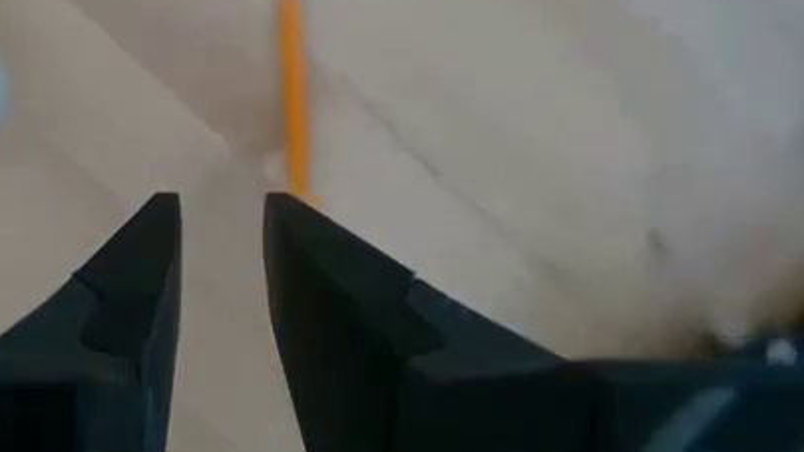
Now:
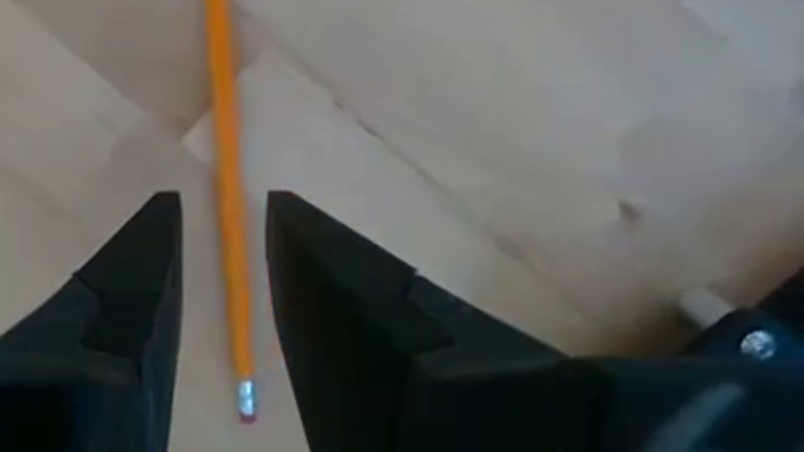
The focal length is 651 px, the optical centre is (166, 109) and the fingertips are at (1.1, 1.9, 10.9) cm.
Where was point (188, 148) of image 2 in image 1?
[266, 177]
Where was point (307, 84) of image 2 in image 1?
[373, 124]
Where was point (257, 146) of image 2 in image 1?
[325, 175]
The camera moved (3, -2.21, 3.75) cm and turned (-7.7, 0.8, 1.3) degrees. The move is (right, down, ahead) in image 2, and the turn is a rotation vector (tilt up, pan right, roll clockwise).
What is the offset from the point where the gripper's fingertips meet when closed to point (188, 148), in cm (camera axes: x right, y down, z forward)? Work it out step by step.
In image 1: (266, 177)
Lens distortion: small
Corrected for the turn = (266, 177) rotated by (7.7, -0.8, -1.3) degrees = (257, 87)
Disparity in x = 257 - 188 = 69 px
Pixels from centre = 257 - 166 = 91 px
Depth = (focal length · move right - pixels from centre · move ahead) / disparity = (651 · 3 - 91 · 3.75) / 69 = (1953 - 341.25) / 69 = 1611.75 / 69 = 23.4 cm
Right of the camera = (x - centre x) · depth / focal length = (188 - 166) · 23.4 / 651 = 0.8 cm
Down from the camera = (y - centre y) · depth / focal length = (148 - 109) · 23.4 / 651 = 1.4 cm
From the fingertips = (right, down, depth) - fingertips = (0.8, 1.4, 23.4) - (1.1, 1.9, 10.9) = (-0.3, -0.5, 12.5) cm
Between the fingers? no
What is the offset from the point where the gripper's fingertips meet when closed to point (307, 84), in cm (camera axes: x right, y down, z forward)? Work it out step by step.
In image 1: (373, 124)
Lens distortion: small
Corrected for the turn = (373, 124) rotated by (7.7, -0.8, -1.3) degrees = (364, 32)
Disparity in x = 364 - 307 = 57 px
Pixels from centre = 364 - 166 = 198 px
Depth = (focal length · move right - pixels from centre · move ahead) / disparity = (651 · 3 - 198 · 3.75) / 57 = (1953 - 742.5) / 57 = 1210.5 / 57 = 21.2 cm
Right of the camera = (x - centre x) · depth / focal length = (307 - 166) · 21.2 / 651 = 4.6 cm
Down from the camera = (y - centre y) · depth / focal length = (84 - 109) · 21.2 / 651 = -0.8 cm
From the fingertips = (right, down, depth) - fingertips = (4.6, -0.8, 21.2) - (1.1, 1.9, 10.9) = (3.5, -2.7, 10.3) cm
Between the fingers? no
